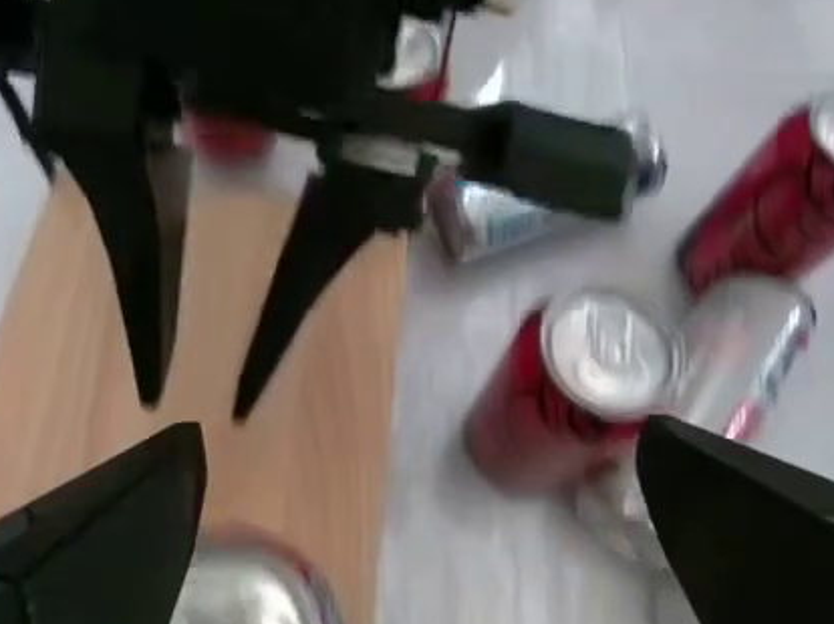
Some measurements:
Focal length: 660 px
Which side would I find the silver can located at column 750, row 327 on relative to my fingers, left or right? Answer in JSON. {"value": "right"}
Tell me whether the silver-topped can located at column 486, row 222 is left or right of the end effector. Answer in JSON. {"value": "right"}
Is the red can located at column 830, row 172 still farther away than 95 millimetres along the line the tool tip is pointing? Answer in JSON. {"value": true}
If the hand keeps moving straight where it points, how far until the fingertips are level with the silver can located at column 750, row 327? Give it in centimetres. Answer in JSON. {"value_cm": 21.4}
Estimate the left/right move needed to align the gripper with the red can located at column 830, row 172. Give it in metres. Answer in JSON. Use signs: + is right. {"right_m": 0.199}
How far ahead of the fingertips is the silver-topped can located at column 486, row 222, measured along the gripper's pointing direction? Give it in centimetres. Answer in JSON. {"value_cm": 26.5}
